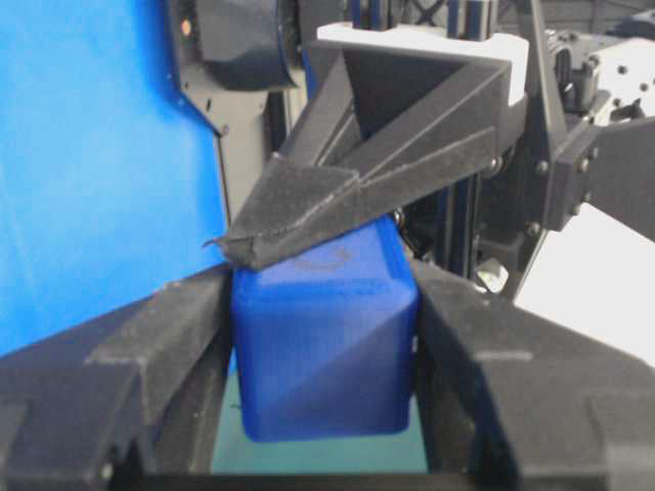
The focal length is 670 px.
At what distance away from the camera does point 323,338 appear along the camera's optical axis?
0.126 meters

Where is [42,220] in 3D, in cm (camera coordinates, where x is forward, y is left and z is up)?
(43.7, 18.5, 2.1)

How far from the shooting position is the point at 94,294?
19.38 inches

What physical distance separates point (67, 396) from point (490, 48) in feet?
0.439

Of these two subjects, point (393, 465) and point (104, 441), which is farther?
point (393, 465)

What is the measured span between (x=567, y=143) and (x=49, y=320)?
369mm

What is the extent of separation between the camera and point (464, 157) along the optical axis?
0.528ft

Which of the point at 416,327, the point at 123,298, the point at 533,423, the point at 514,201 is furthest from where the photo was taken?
the point at 123,298

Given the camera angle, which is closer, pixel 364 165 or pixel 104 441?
pixel 104 441

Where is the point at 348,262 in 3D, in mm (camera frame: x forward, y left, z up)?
(132, -5, -2)

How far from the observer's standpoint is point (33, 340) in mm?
443

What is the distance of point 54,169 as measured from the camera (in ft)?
1.446

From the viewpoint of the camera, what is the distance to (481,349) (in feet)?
0.314

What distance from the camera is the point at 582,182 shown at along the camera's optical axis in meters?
0.217

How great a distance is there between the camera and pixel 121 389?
8.5cm

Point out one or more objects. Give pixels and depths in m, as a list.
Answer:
- blue block (322, 348): 0.127 m
